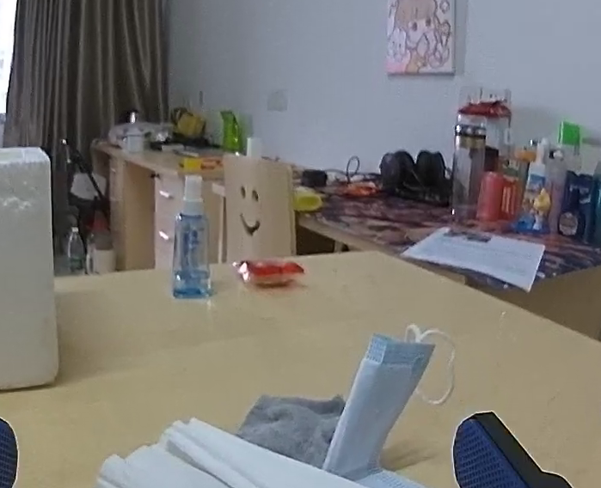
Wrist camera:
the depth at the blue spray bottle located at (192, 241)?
It's roughly 53.8 cm from the lens.
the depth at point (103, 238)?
It's roughly 274.2 cm from the lens.
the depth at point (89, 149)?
It's roughly 337.1 cm from the lens.
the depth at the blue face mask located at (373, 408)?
It's roughly 26.1 cm from the lens.
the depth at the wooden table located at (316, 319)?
It's roughly 52.2 cm from the lens.
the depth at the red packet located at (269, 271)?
It's roughly 59.5 cm from the lens.
